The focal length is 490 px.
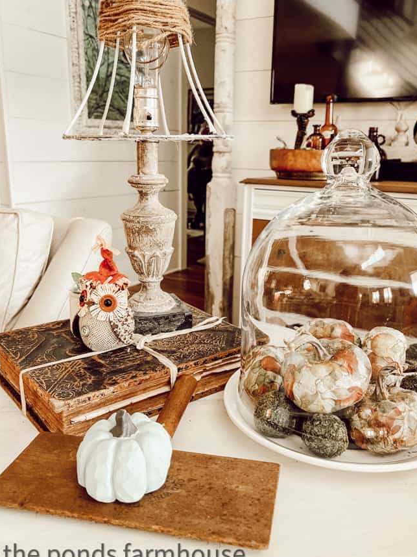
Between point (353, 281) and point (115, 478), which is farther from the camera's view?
point (353, 281)

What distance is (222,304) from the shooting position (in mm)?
2718

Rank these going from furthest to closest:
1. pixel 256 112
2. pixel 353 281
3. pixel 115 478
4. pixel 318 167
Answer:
pixel 256 112, pixel 318 167, pixel 353 281, pixel 115 478

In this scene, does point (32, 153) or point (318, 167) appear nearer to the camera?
point (318, 167)

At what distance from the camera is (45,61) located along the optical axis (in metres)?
2.76

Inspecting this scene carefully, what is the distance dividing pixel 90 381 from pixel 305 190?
1.65 metres

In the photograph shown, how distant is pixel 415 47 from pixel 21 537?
238cm

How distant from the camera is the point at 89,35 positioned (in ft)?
9.80

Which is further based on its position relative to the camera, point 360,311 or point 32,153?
point 32,153

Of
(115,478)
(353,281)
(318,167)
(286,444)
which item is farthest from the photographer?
(318,167)

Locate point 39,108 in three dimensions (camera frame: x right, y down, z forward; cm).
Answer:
(-95, -95, 276)

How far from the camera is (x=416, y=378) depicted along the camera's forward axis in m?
0.65

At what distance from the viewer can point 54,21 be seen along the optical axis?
9.12ft

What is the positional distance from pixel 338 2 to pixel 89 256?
6.08 ft

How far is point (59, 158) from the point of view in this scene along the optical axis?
2957 mm

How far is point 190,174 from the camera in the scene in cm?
630

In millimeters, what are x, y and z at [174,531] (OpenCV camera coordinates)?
(-32, 245, 473)

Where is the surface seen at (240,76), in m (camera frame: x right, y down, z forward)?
(0.18, -1.14, 2.74)

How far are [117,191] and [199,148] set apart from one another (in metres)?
2.81

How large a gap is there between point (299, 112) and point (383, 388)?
1.89m

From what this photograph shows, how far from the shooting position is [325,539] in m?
0.49

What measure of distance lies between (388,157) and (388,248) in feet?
5.66

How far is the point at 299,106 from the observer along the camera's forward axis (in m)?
2.23
